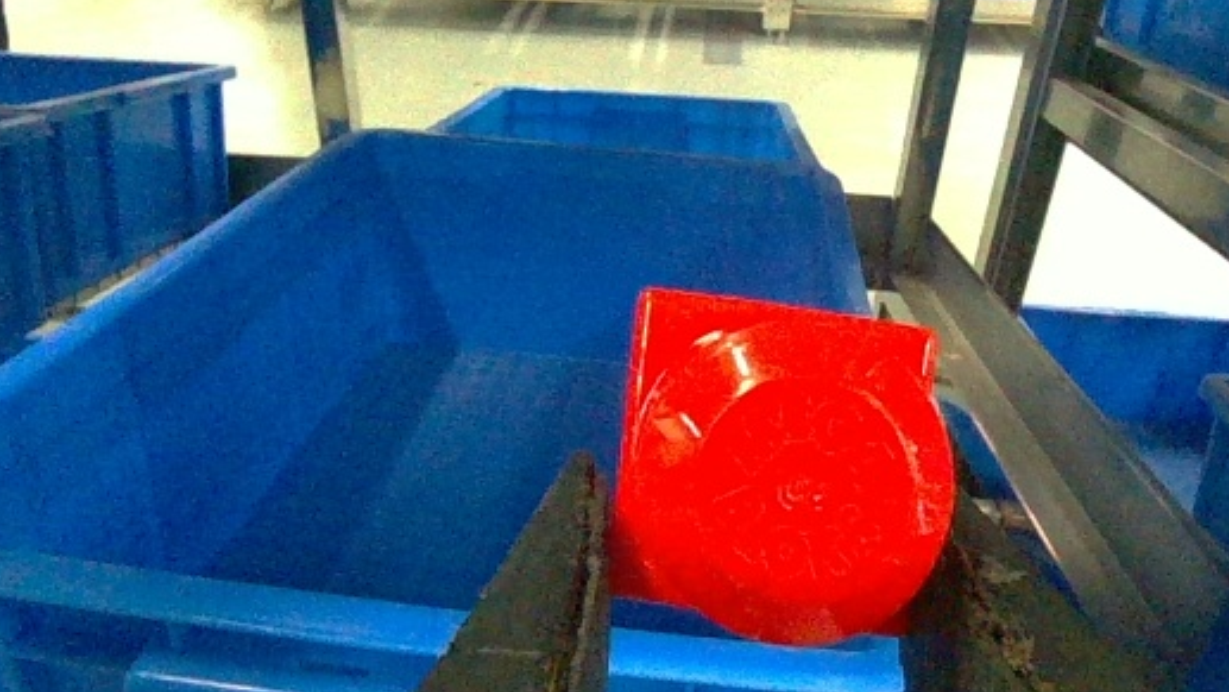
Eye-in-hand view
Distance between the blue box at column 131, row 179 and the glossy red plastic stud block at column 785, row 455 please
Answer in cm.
About 97.5 cm, straight-line.
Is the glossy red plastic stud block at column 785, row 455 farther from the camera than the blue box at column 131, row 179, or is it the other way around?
I think the blue box.
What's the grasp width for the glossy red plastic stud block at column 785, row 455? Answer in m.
Best guess: 0.029 m.
